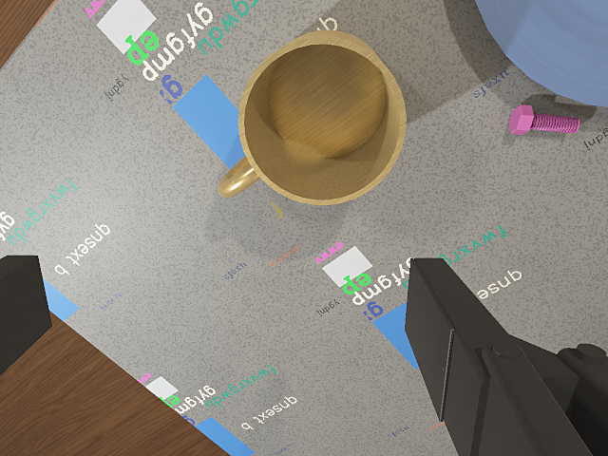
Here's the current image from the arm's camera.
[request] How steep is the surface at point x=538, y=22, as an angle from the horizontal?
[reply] Around 25 degrees.
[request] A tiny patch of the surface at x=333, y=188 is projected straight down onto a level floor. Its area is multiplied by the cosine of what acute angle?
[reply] Around 90 degrees.
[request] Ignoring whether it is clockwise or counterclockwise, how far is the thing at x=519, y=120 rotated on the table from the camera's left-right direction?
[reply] Around 5 degrees.
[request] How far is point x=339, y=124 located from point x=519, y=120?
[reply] Around 108 millimetres.
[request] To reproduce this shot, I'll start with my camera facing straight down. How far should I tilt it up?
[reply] Around 27 degrees.
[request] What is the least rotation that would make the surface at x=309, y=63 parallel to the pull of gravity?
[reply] Around 90 degrees.
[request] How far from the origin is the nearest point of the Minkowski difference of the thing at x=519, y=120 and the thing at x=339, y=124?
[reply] Around 76 millimetres.
